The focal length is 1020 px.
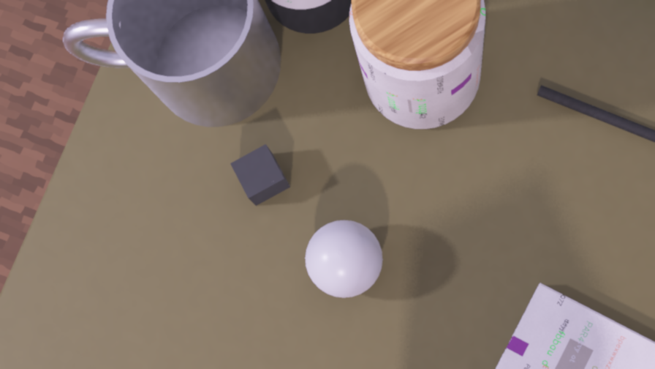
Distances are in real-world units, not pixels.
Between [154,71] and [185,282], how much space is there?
0.13m

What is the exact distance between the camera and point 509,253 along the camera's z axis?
0.58 m

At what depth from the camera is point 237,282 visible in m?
0.59

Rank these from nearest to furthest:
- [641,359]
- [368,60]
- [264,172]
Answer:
[368,60]
[641,359]
[264,172]

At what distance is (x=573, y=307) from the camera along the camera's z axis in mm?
556

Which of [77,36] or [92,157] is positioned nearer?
[77,36]

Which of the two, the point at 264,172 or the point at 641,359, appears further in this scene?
the point at 264,172

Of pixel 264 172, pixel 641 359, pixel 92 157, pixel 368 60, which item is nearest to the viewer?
pixel 368 60

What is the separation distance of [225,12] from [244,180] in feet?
0.37

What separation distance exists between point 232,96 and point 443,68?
0.429ft

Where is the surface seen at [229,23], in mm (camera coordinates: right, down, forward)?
(-60, -98, 624)

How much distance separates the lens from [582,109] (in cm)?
58.5

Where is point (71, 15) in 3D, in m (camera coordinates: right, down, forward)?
(-0.361, -0.237, 1.437)

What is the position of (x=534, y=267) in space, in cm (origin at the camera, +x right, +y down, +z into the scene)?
(11.7, 4.7, 57.6)

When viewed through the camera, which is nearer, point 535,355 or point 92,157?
point 535,355

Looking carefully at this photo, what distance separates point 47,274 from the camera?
0.61 meters

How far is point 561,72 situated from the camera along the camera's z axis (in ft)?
1.96

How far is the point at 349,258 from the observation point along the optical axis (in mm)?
547

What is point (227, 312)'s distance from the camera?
0.59 metres

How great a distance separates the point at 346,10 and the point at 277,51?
0.157ft

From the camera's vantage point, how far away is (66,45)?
57.2 centimetres

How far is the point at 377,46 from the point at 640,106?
0.18 metres

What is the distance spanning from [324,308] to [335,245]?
0.05 m
